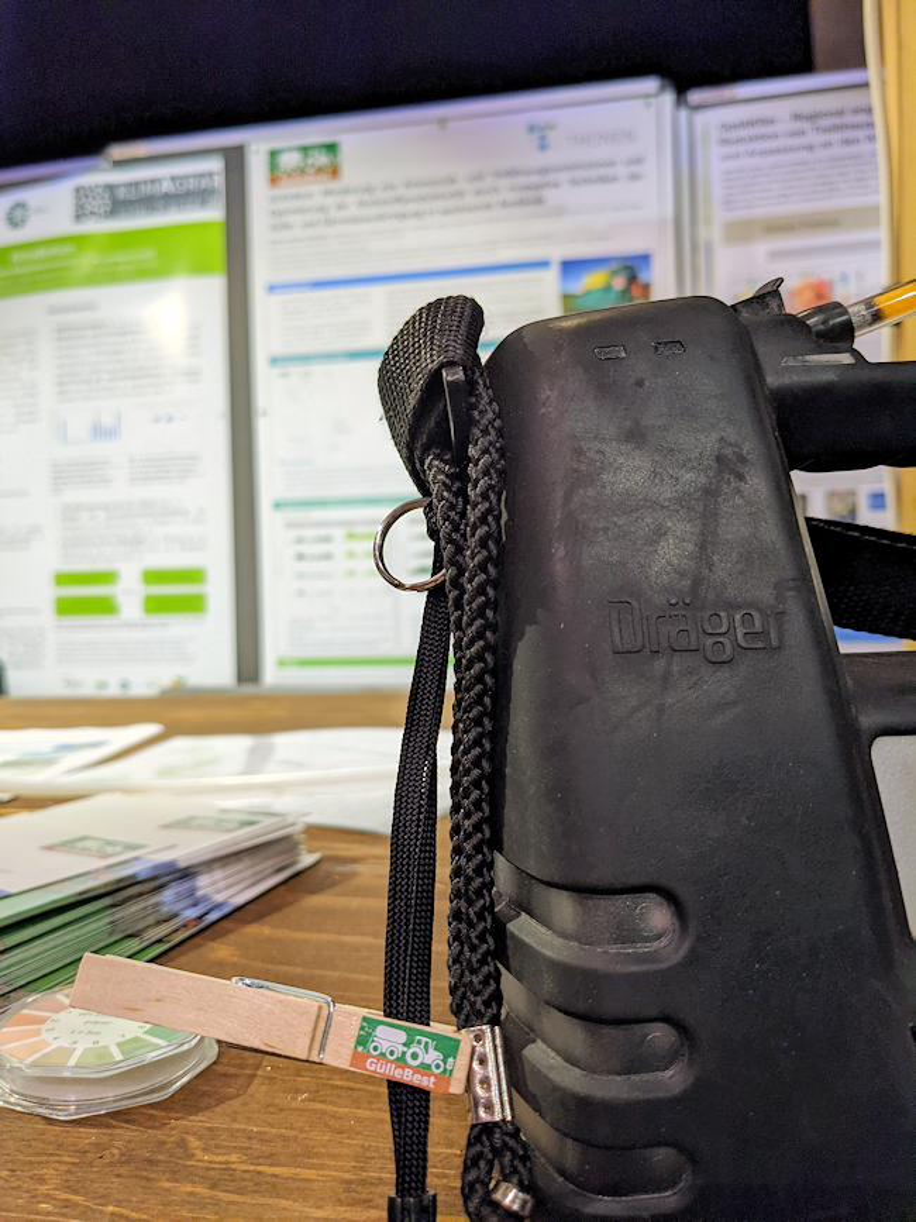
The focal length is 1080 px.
Q1. Can you tell me whether the metal split ring or the wooden clothespin is closer to the camera?
A1. The wooden clothespin

Q2. Quick check: how far is the wooden clothespin near (276, 1022) from the black braided strap near (417, 892), in inches?
A2. 1.4 in

Q3. How far from the camera would you say the black braided strap near (417, 892) is, in inches?
A3. 8.1 in

